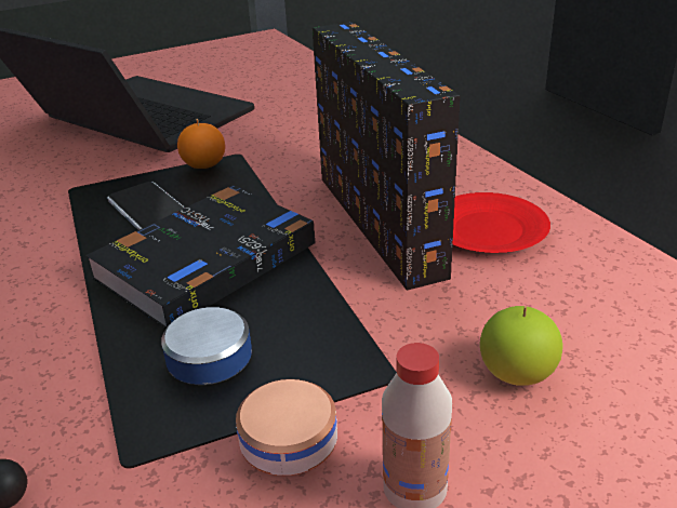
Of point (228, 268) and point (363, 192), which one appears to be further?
point (363, 192)

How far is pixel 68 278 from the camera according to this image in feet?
2.807

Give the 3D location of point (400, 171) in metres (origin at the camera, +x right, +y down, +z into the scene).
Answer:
(0.064, -0.085, 0.740)

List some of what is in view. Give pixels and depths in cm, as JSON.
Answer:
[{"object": "can", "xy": [287, 427], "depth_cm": 58.8}, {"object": "box", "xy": [388, 150], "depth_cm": 75.9}, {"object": "laptop", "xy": [105, 93], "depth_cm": 108.8}, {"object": "book", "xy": [200, 253], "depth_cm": 82.3}]

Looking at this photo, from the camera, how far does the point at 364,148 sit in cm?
83.0

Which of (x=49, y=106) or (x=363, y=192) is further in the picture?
(x=49, y=106)

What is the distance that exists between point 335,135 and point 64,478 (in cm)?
52.4

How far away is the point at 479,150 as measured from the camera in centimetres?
110.1

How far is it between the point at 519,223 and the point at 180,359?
46.7 centimetres

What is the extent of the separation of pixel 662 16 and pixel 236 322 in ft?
7.353

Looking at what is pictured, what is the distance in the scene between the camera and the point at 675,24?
2367mm

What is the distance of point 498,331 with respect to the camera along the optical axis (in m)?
0.645

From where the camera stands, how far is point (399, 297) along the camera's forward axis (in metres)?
0.794

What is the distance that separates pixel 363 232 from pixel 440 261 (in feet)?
0.456

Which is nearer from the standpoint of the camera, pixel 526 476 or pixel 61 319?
pixel 526 476

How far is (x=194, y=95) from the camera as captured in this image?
1325mm

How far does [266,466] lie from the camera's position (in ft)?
1.912

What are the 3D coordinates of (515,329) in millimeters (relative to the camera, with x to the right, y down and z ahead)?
(157, 67, 637)
